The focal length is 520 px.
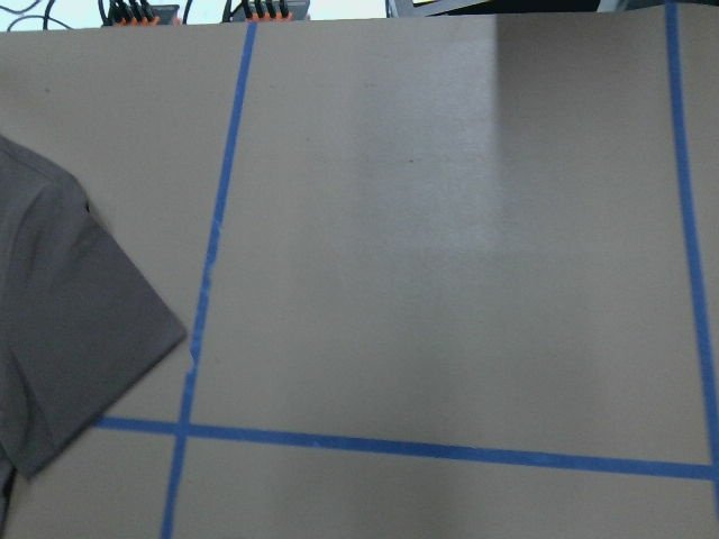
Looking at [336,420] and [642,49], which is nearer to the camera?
[336,420]

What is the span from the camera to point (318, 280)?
0.448 metres

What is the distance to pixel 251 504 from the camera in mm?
400

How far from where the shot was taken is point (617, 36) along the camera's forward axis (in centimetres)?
48.0

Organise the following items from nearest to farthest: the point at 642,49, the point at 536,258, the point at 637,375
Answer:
1. the point at 637,375
2. the point at 536,258
3. the point at 642,49

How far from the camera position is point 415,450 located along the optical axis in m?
0.397

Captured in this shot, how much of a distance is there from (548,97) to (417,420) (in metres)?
0.309

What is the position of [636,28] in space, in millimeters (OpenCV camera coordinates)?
(256, -222, 480)

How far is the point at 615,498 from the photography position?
370 millimetres

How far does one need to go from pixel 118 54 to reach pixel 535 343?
510mm

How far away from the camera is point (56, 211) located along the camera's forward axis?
0.501m

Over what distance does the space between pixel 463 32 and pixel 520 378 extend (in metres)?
0.332

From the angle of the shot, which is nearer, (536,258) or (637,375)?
(637,375)

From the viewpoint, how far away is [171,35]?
55.2 centimetres

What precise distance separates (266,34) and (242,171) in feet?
0.515

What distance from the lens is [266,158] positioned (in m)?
0.491

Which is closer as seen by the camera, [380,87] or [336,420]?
[336,420]

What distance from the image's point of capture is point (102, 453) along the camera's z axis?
427 mm

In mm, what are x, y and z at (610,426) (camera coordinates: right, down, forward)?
(185, 117, 384)

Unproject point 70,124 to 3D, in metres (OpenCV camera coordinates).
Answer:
(-0.300, -0.148, 0.534)

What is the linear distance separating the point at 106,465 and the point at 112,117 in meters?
0.336

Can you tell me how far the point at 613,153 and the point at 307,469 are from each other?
367 mm

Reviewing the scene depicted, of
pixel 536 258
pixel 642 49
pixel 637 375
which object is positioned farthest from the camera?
pixel 642 49
